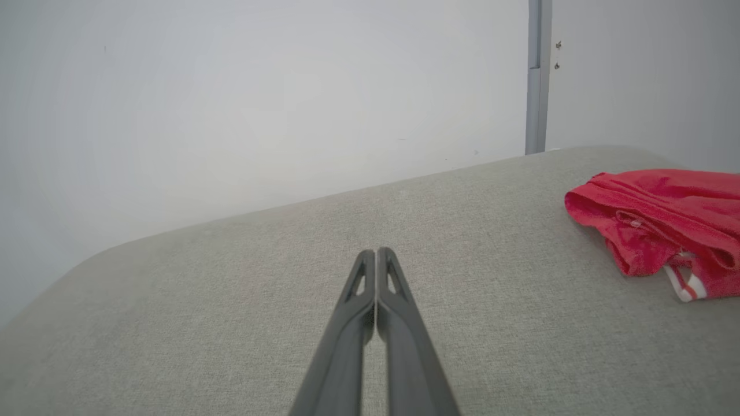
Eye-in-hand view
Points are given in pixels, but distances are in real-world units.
Straight-line distance, the spot at pixel <371, 158> to the spot at pixel <477, 203>?
=> 13.0 inches
Quick one: depth of the spot at pixel <158, 127>?
=> 22.8 inches
Locate the garment and estimate the distance from the camera (inches). If it isn't there, say NOT_FOUND.
=> <665, 219>, 8.2 inches
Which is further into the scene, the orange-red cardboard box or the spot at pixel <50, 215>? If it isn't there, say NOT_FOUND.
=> NOT_FOUND
